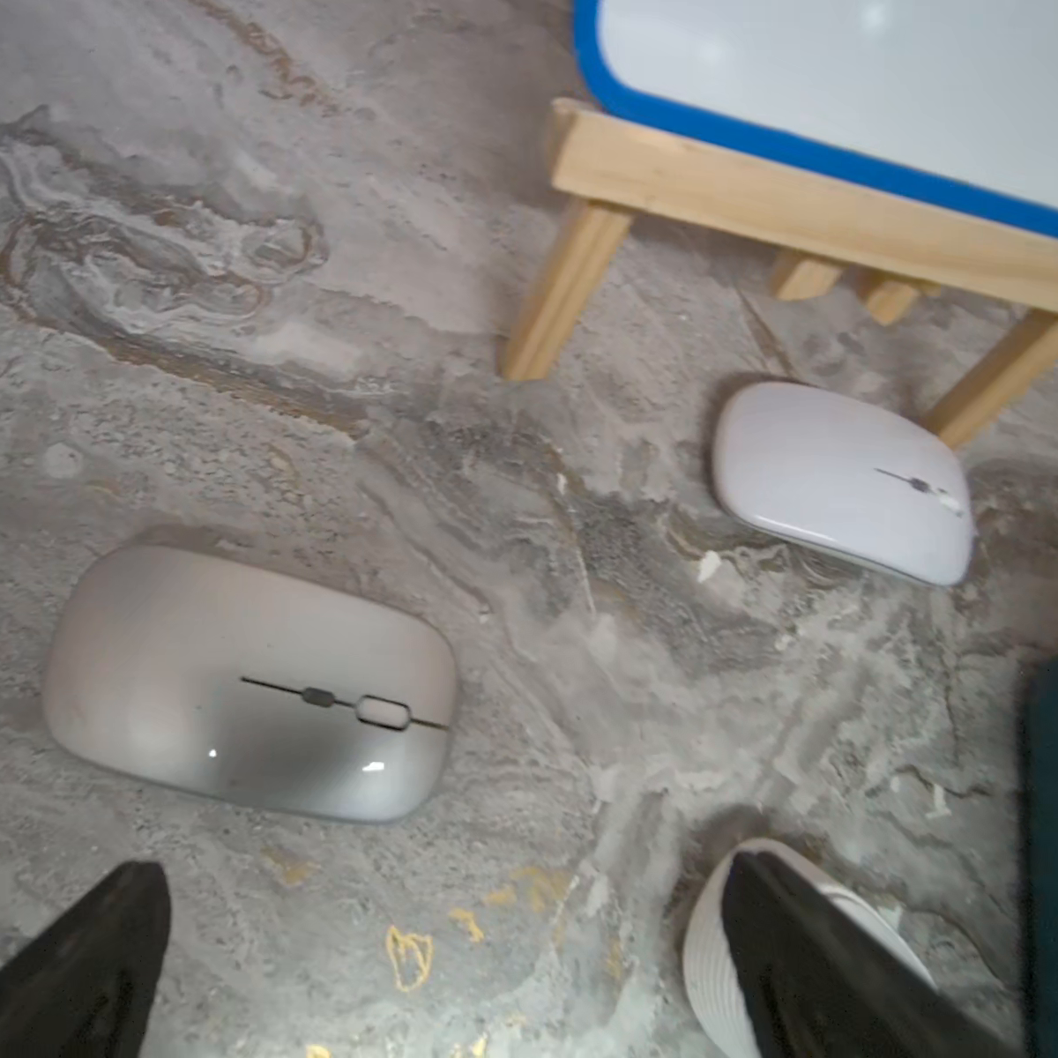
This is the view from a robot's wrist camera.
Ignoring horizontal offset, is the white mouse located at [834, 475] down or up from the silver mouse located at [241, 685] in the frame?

up

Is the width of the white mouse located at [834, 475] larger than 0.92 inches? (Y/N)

Y

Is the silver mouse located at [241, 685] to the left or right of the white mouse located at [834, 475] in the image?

left

